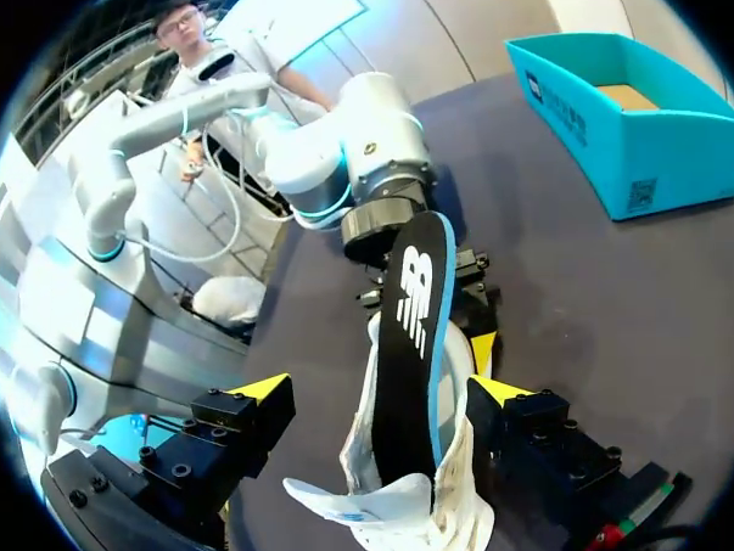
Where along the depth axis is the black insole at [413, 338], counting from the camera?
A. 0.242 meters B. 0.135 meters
B
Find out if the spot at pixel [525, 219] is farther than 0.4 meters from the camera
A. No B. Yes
A
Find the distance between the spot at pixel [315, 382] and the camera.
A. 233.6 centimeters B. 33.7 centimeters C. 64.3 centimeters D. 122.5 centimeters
B
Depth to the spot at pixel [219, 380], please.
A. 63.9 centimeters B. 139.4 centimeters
A
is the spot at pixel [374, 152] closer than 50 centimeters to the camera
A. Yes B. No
A
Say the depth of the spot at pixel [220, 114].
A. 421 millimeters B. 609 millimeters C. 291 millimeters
A
